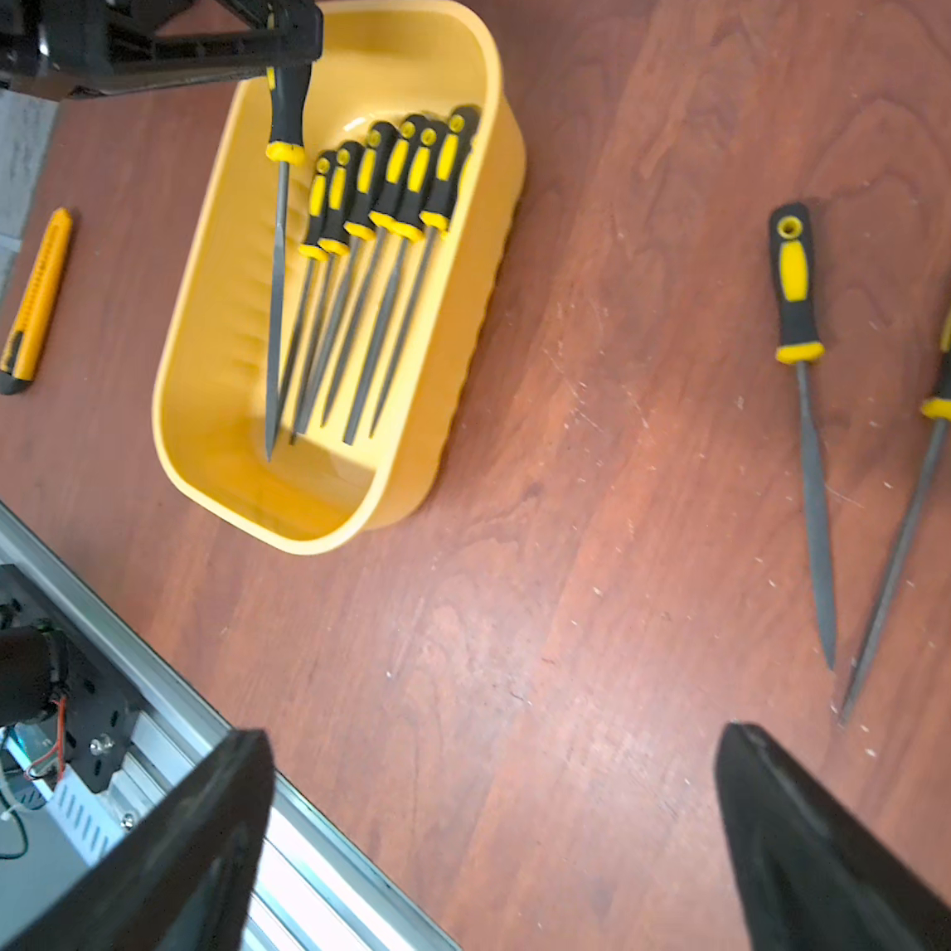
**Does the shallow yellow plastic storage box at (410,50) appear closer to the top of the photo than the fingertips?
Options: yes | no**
yes

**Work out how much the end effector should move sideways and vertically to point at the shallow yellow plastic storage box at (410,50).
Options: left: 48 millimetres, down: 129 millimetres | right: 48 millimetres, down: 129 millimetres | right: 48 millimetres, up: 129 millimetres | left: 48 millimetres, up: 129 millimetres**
left: 48 millimetres, up: 129 millimetres

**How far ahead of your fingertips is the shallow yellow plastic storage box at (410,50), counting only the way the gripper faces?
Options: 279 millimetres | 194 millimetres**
279 millimetres

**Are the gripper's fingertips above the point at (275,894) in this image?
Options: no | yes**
yes

